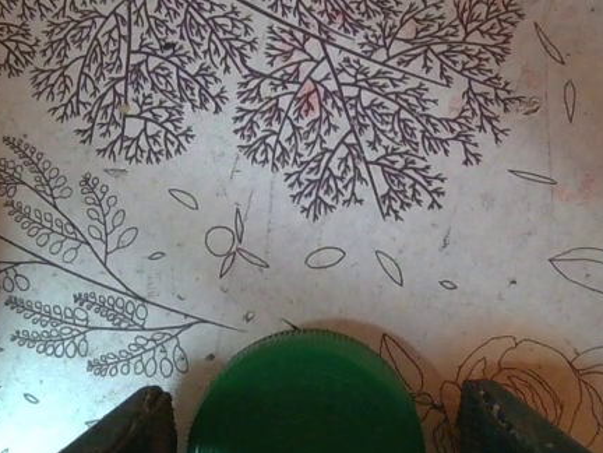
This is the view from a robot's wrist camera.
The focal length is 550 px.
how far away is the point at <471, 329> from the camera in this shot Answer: It's about 9.9cm away.
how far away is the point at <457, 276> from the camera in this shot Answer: It's about 10.1cm away.
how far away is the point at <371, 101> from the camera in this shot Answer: It's about 10.5cm away.
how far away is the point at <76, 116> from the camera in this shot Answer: It's about 10.7cm away.
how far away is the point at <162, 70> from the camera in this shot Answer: It's about 10.7cm away.
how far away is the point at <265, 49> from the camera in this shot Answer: It's about 10.7cm away.
